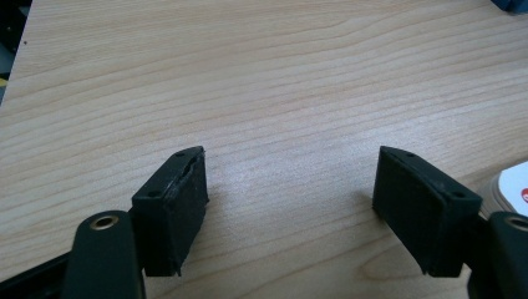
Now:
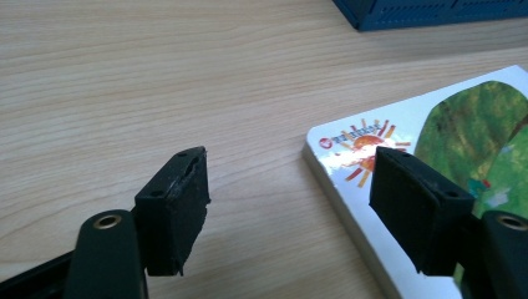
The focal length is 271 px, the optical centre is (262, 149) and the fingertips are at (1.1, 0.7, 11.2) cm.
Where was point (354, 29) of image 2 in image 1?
[503, 11]
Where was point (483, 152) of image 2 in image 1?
out of view
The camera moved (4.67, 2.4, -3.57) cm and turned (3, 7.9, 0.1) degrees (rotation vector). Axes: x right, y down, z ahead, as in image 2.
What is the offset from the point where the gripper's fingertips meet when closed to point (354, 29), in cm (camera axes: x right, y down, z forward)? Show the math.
In image 1: (503, 11)
Lens distortion: small
Corrected for the turn = (503, 11) rotated by (-3, -7.9, -0.1) degrees = (438, 41)
Parallax in x = 438 − 354 = 84 px
Pixels from centre = 438 − 262 = 176 px
Depth = (focal length × move right − pixels from centre × move ahead) / parallax = (271 × 4.67 − 176 × (-3.57)) / 84 = (1265.57 − (-628.32)) / 84 = 1893.89 / 84 = 22.5 cm
Right of the camera = (x − centre x) × depth / focal length = (354 − 262) × 22.5 / 271 = 7.6 cm
Down from the camera = (y − centre y) × depth / focal length = (29 − 149) × 22.5 / 271 = -10.0 cm
From the fingertips = (right, down, depth) − fingertips = (7.6, -10.0, 22.5) − (1.1, 0.7, 11.2) = (6.5, -10.7, 11.3) cm
Between the fingers? no
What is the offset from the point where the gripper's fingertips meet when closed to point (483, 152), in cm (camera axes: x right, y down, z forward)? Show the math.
In image 1: out of view, so can't triangulate
Estimated depth ≈ 15.3 cm
Right of the camera ≈ 12.7 cm
Down from the camera ≈ 0.2 cm
From the fingertips = (right, down, depth) − fingertips = (12.7, 0.2, 15.3) − (1.1, 0.7, 11.2) = (11.6, -0.5, 4.1) cm
Between the fingers? no
